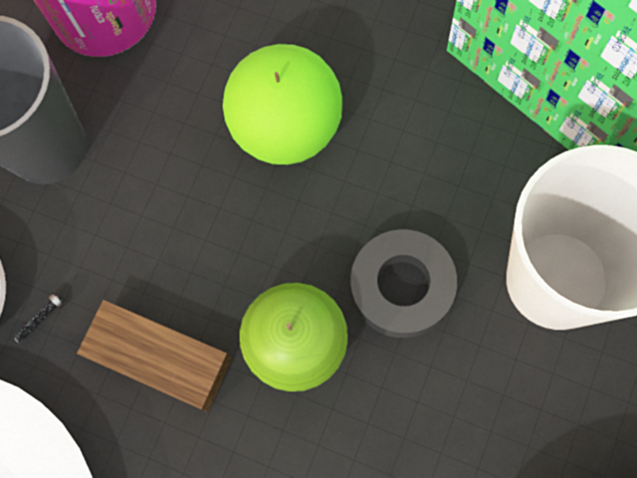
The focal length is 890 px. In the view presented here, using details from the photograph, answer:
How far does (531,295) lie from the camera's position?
0.48 metres

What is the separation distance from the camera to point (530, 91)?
0.56 m

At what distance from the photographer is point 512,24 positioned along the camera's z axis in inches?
20.13

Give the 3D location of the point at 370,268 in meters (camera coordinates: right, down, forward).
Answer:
(0.032, 0.018, 0.544)

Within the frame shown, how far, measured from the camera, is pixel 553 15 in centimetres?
47.3

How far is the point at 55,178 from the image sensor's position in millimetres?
581

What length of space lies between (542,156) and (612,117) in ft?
0.25

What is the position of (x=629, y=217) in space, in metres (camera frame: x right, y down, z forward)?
(0.172, -0.012, 0.501)

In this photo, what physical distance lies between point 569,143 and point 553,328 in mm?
118

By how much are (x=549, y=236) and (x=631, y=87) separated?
120mm

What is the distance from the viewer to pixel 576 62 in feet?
1.61

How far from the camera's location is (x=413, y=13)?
609mm

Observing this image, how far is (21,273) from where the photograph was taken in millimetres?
573

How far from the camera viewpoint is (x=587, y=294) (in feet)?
1.80

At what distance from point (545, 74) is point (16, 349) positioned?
365 mm

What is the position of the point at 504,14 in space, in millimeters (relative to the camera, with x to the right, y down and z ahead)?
(105, -127, 510)
